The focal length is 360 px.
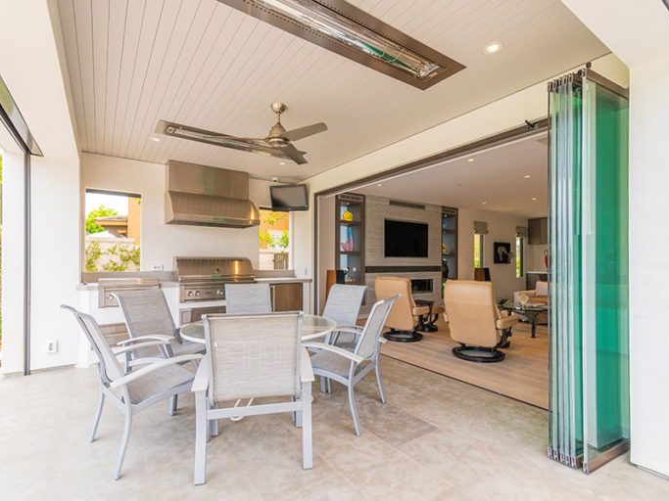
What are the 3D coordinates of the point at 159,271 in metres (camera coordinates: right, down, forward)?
(-2.60, 0.31, 5.40)

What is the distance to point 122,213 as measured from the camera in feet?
17.8

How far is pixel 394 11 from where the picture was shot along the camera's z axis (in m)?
2.13

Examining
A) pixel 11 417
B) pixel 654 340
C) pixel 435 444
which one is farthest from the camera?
pixel 11 417

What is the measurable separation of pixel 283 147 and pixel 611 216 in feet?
8.10

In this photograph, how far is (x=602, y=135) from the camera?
216 cm

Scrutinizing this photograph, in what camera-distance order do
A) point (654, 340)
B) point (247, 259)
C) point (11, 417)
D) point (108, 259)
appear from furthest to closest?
point (247, 259), point (108, 259), point (11, 417), point (654, 340)

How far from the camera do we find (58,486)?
1998mm

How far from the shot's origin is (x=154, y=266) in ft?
17.6

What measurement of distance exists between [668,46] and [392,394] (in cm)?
303

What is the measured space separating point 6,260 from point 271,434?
3680 mm

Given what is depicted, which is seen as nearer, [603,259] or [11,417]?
[603,259]

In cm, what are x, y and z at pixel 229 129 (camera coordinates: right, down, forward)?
(-118, -137, 409)

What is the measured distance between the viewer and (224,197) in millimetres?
5630

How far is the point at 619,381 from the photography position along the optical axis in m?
2.19

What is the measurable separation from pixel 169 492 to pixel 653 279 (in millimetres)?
2904

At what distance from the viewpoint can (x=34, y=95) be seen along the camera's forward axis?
100 inches

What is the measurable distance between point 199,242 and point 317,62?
153 inches

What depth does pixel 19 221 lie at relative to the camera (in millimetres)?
4068

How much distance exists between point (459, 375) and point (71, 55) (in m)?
4.36

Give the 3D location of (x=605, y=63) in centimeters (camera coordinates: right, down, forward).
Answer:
(195, -135, 252)

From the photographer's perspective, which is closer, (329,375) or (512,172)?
(329,375)

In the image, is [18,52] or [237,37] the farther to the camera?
[237,37]
